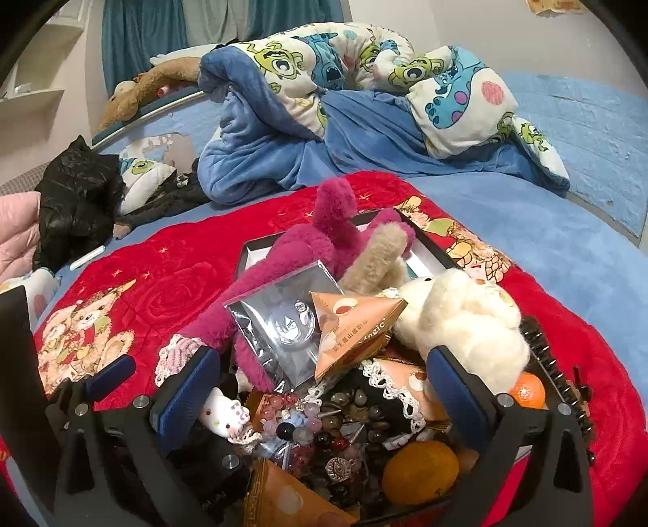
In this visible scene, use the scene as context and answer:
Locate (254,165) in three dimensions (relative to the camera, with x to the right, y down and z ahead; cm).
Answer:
(-19.2, -30.7, 63.4)

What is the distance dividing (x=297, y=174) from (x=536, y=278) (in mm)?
612

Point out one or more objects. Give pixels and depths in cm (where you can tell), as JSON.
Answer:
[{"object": "silver packet", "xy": [284, 320], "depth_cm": 14.2}, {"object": "hairbrush", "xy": [554, 364]}, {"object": "blue blanket", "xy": [284, 154], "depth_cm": 65.2}, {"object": "white plush", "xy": [457, 316], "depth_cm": 10.1}]

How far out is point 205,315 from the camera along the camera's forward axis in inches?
5.83

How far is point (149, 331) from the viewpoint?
26.3 cm

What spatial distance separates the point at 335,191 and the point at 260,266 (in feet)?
0.252

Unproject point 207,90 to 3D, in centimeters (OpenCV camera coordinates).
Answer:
(-40.1, -64.6, 62.7)

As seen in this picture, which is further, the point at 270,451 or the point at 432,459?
the point at 270,451

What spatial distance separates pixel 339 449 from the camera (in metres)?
0.097

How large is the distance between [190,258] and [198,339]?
1.089ft

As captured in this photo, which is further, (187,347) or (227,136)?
(227,136)

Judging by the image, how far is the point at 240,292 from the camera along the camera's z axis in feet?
0.495

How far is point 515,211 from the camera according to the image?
36.4 centimetres

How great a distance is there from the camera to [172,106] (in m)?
0.799

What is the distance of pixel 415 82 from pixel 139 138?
4.117 ft

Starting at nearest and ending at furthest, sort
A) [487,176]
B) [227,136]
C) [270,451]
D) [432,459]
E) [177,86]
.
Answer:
[432,459] → [270,451] → [487,176] → [227,136] → [177,86]

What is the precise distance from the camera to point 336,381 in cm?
13.4

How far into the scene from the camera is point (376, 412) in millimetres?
115
